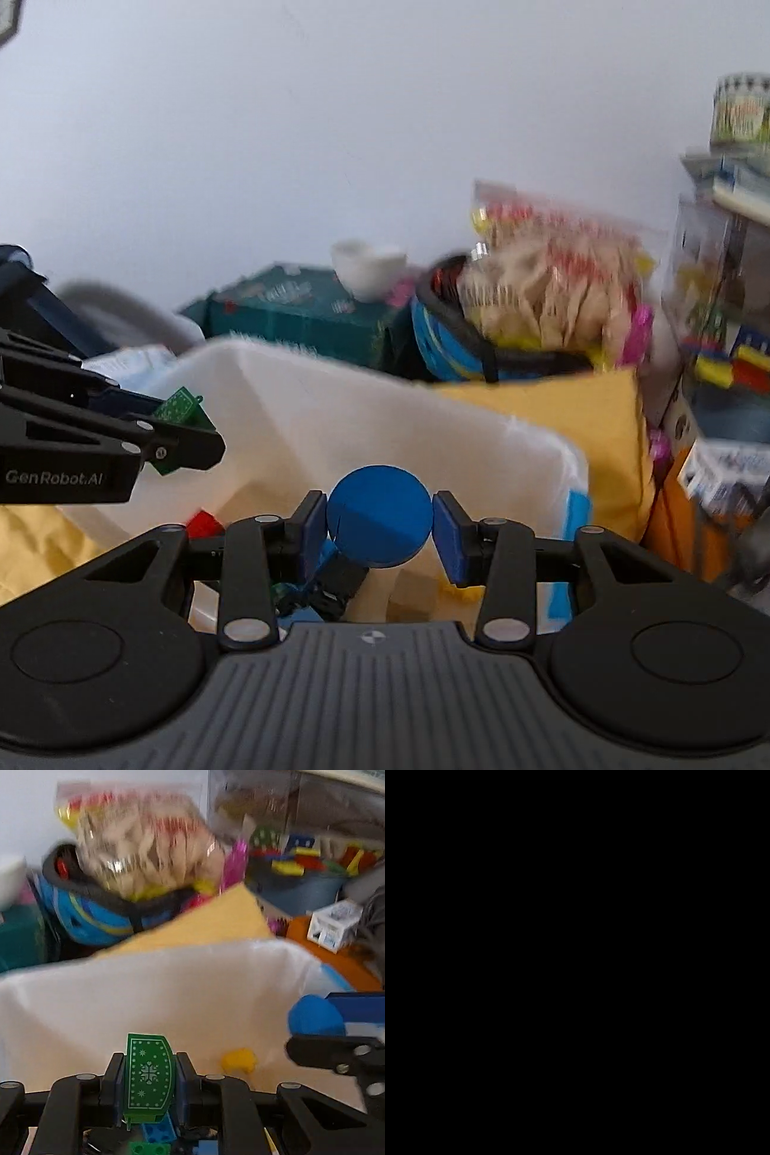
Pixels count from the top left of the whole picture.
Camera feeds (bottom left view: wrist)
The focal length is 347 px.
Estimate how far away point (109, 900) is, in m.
0.46
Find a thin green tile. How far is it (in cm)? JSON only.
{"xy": [148, 1079], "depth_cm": 13.4}
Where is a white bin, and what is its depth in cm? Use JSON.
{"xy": [150, 997], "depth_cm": 28.9}
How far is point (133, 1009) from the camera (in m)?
0.29
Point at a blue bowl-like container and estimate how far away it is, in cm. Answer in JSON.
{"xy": [84, 918], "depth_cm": 47.8}
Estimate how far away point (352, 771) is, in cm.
34.9
